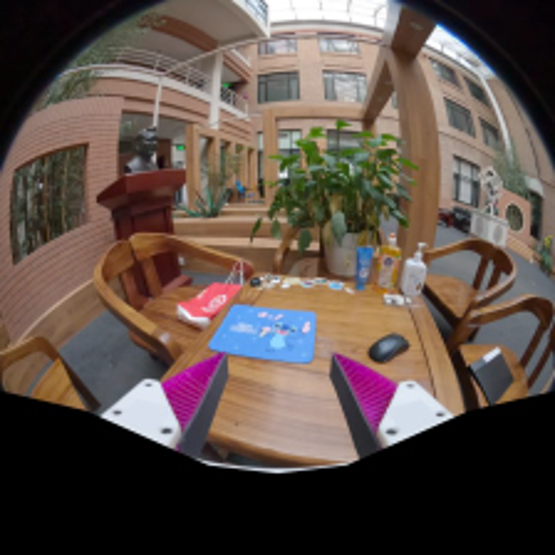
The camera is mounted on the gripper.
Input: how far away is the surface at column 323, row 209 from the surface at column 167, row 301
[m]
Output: 0.94 metres.
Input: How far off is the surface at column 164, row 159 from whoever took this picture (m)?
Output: 5.42 metres.
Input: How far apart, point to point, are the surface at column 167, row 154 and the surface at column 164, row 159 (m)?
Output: 0.20 metres.
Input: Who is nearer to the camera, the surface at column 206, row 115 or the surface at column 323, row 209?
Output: The surface at column 323, row 209.
